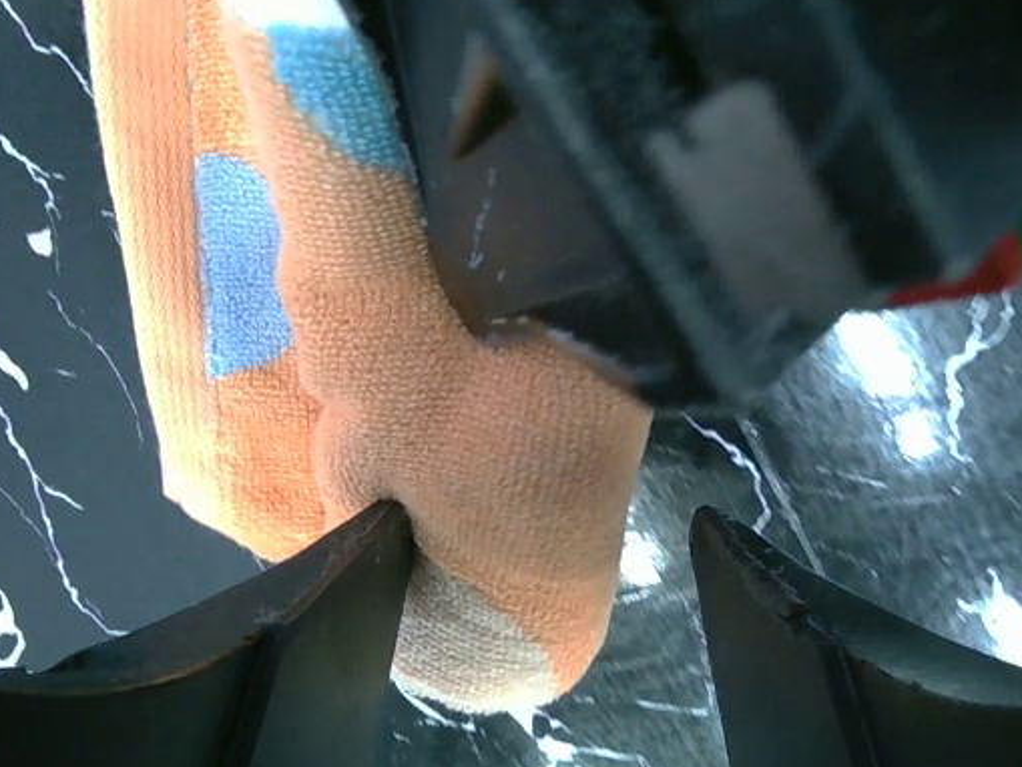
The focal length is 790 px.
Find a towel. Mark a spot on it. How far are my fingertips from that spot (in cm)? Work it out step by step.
Where the fingertips would meet: pixel (549, 531), depth: about 14.9 cm
Towel: pixel (322, 386), depth: about 12.6 cm
Forward = object depth - fingertip depth = 12.6 - 14.9 = -2.3 cm
Right of the fingertips: about -3.6 cm
Down from the fingertips: about -2.6 cm
Straight-line distance = sqrt(forward^2 + right^2 + down^2) = sqrt((-2.3)^2 + (-3.6)^2 + (-2.6)^2) = 5.0 cm
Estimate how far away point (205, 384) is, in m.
0.153
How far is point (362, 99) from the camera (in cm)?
8.8
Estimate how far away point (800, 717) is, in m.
0.090
